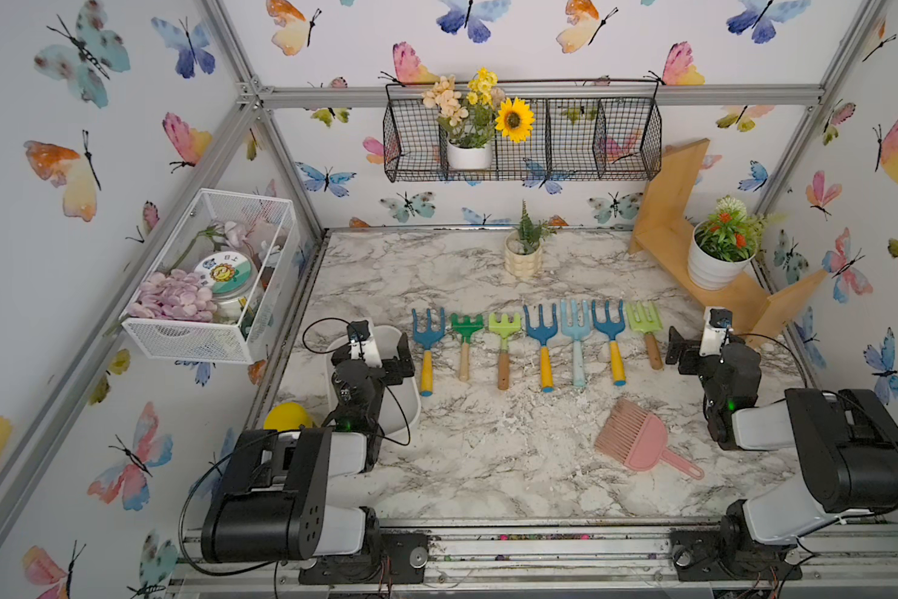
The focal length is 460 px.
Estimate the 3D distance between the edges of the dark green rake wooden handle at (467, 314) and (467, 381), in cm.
15.3
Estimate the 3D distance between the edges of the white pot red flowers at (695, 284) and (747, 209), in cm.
18.3
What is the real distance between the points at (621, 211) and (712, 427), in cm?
65.4
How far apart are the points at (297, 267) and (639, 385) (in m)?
0.90
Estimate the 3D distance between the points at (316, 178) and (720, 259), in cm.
95.5
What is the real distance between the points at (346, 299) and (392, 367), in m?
0.35
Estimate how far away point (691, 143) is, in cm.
100.3
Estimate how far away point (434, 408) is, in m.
0.92
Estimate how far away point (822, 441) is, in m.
0.47
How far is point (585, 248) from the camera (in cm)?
120.2
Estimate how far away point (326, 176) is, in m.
1.13
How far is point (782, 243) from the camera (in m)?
1.15
